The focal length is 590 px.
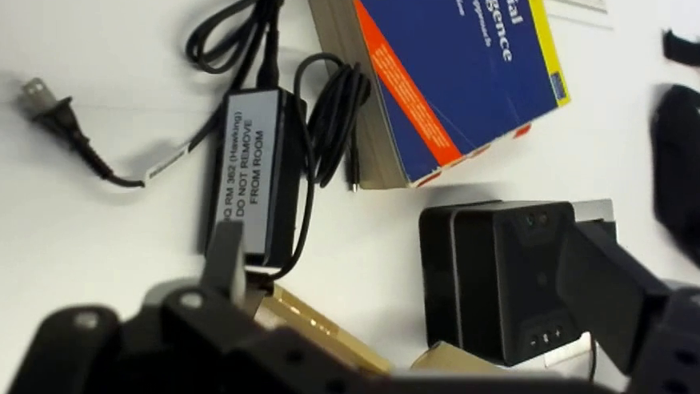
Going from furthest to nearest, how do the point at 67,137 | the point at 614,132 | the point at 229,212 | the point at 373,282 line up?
1. the point at 614,132
2. the point at 373,282
3. the point at 229,212
4. the point at 67,137

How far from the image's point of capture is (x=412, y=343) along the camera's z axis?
49.8 cm

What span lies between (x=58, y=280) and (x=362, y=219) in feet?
0.76

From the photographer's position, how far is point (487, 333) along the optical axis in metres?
0.47

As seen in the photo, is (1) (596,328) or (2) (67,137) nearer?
(1) (596,328)

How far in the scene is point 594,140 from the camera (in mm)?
713

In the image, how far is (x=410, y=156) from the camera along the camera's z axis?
0.43 meters

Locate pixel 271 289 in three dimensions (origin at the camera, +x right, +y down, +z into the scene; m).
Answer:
(-0.054, 0.063, 0.397)

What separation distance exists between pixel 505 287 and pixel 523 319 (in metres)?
0.03

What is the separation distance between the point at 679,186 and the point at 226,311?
0.83 m

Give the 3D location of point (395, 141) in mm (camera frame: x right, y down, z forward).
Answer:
(32, -40, 427)

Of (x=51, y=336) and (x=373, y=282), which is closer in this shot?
(x=51, y=336)

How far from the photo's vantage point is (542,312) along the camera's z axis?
0.49 meters

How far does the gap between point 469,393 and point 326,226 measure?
1.136 feet

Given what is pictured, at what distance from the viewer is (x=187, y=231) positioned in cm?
36.4

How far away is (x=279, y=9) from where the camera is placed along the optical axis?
1.251 ft

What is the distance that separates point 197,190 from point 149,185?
32 millimetres

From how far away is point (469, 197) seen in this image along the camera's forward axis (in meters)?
0.56

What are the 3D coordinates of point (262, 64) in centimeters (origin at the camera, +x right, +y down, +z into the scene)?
(-5.8, -8.7, 37.9)

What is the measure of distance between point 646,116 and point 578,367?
34.7cm

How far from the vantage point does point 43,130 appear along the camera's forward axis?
30.8 centimetres

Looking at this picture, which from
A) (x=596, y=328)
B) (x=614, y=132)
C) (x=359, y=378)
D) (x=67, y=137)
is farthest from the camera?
(x=614, y=132)

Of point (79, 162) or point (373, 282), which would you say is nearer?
point (79, 162)
